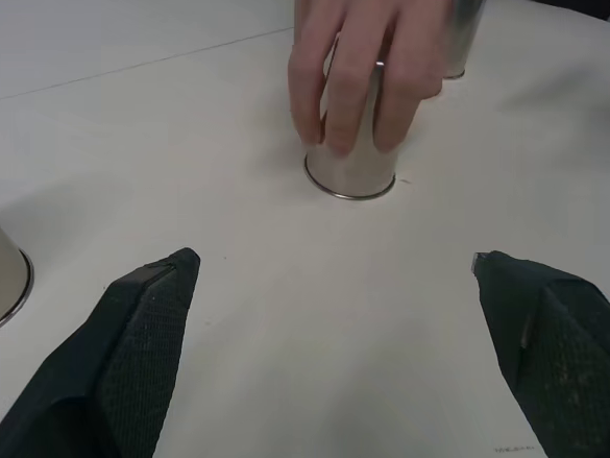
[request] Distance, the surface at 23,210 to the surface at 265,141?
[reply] 14.7 centimeters
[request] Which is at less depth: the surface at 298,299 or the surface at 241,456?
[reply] the surface at 241,456
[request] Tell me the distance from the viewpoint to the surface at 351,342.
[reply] 18.0 centimeters
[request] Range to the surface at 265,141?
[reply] 27.9 centimeters
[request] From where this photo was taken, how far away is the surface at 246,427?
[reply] 15.0 centimeters
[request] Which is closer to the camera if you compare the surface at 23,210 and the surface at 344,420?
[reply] the surface at 344,420
